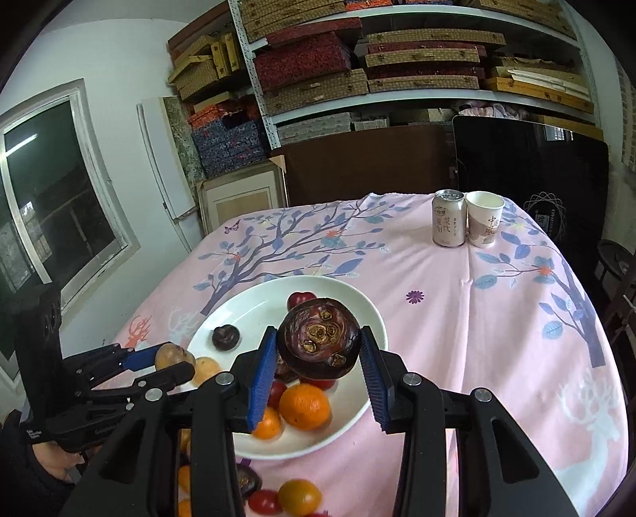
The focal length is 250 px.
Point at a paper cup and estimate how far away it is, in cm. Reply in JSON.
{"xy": [484, 205], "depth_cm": 34.3}
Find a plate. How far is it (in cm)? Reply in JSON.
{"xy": [257, 308], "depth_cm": 35.6}
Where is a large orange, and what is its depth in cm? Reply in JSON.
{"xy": [303, 406], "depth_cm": 18.6}
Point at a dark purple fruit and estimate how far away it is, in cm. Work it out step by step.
Position in the image: (318, 334)
Edges: (277, 338), (359, 338)
Apparent span = 359 - 277 = 82 px
Actual span ≈ 3.9 cm
Distance from the camera = focal length · actual span / apparent span = 250 · 3.9 / 82 = 11.9 cm
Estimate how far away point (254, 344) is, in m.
0.312
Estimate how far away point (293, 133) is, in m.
1.157
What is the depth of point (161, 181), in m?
1.202
